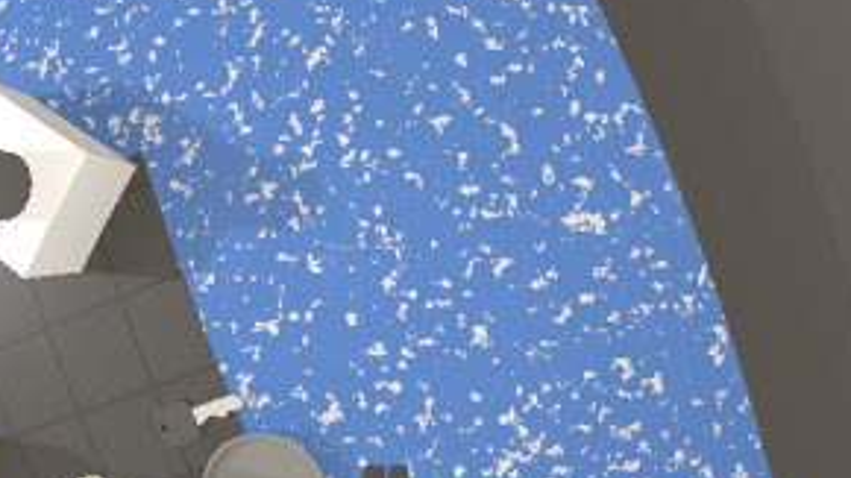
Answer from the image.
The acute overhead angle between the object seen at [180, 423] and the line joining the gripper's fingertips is 22°.
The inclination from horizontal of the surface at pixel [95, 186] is 90°.
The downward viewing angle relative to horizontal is 87°.
